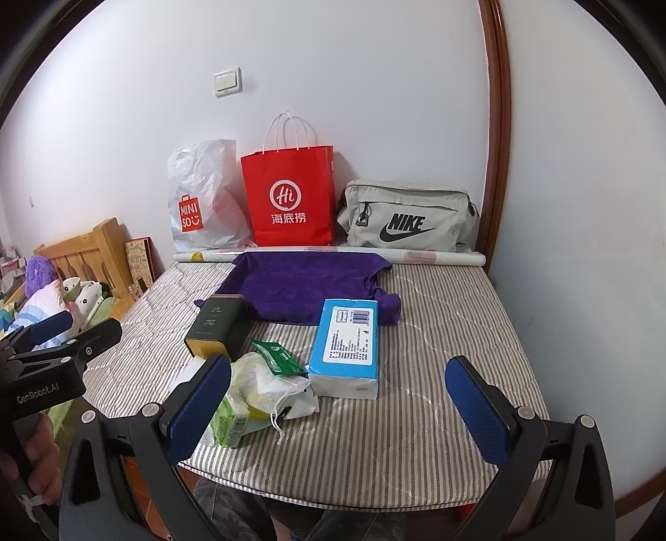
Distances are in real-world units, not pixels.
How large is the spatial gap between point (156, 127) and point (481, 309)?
3.716 ft

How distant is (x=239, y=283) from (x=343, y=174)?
0.428 metres

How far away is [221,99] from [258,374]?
0.776m

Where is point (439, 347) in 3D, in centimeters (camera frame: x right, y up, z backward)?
(17.4, -11.2, -41.0)

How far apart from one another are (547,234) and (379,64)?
62.6 centimetres

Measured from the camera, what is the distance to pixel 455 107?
1.839 feet

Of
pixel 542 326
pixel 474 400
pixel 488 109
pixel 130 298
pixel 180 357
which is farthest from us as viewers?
pixel 130 298

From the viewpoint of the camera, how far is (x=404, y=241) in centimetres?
62.7

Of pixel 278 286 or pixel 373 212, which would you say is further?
pixel 373 212

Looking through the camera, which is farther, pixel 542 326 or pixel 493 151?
pixel 493 151

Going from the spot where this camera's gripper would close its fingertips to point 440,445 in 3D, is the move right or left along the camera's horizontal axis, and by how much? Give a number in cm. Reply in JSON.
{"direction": "right", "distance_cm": 13.2}

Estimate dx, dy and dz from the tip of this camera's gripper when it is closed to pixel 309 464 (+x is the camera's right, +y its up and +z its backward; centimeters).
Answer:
(-3.7, -18.8, -12.9)

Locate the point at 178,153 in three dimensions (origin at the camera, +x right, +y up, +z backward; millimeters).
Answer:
(-451, 366, -552)

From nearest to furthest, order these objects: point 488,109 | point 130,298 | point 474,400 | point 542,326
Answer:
point 474,400 → point 542,326 → point 488,109 → point 130,298

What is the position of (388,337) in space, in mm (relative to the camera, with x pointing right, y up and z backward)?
(88, -95, -437)

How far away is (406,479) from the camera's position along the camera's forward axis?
235 mm

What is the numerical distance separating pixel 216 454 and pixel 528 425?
1.156 ft

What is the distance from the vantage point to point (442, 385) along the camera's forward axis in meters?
0.345

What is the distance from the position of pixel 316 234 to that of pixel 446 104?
0.552 m

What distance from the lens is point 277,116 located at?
61.6 cm

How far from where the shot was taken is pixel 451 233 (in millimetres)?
614

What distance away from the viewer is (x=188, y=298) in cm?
54.8

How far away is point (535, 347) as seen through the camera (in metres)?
0.490

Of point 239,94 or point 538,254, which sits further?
point 239,94

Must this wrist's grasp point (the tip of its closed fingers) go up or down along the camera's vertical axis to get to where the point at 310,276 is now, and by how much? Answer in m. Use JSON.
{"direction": "up", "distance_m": 0.053}

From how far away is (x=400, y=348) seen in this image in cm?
41.3

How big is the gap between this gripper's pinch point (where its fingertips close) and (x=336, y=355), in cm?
21.2
